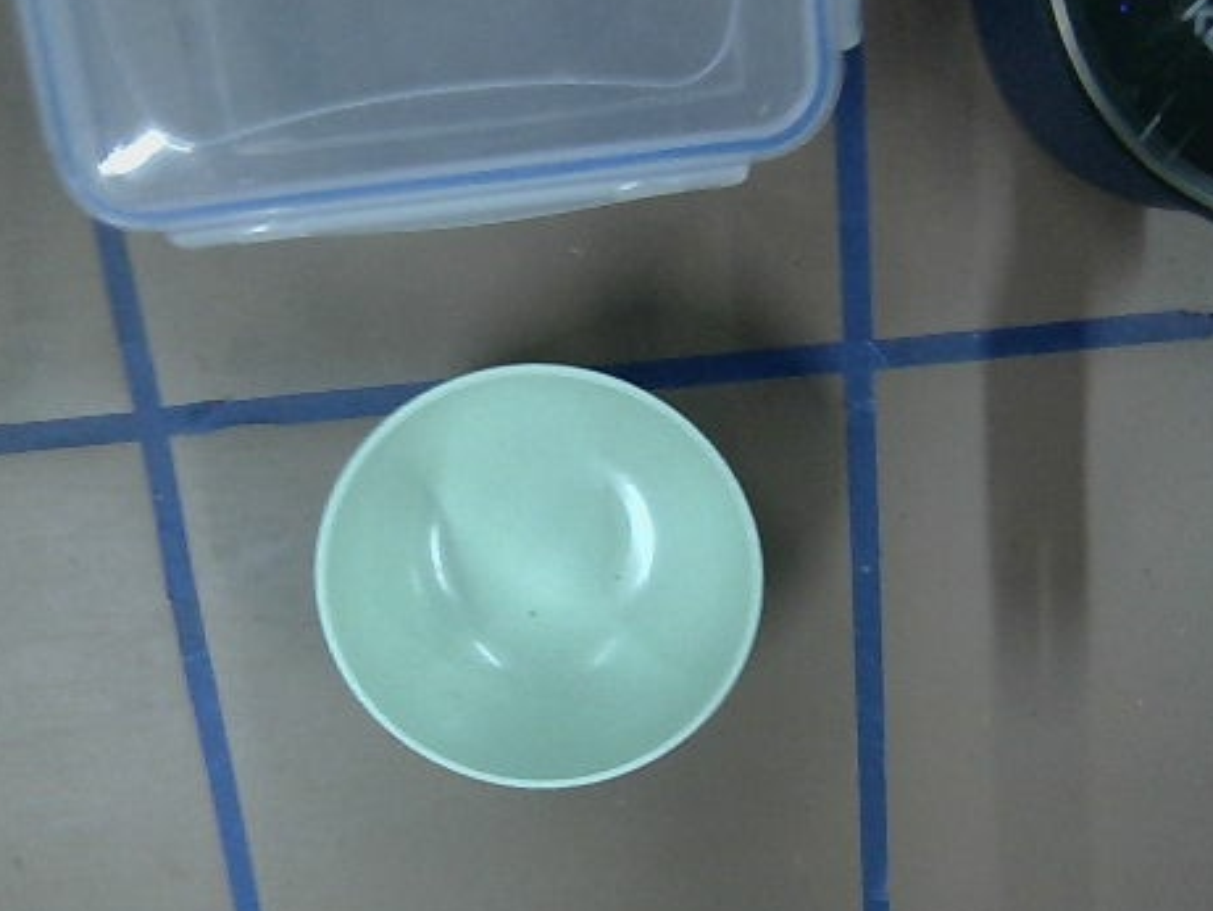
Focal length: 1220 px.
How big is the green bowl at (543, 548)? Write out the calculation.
True span ≈ 13.4 cm
Edge pixels: (317, 575), (761, 575)
Span in the image = 761 - 317 = 444 px
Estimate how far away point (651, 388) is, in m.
0.408
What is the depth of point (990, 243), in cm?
39.2
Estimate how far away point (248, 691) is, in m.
0.441
